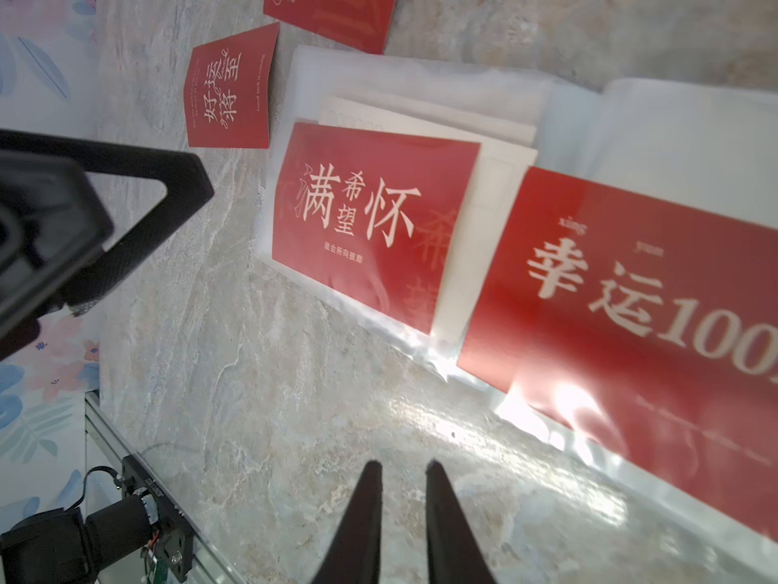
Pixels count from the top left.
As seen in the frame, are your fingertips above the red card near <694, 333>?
No.
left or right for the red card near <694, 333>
Right.
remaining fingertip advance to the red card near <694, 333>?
About 44 millimeters.
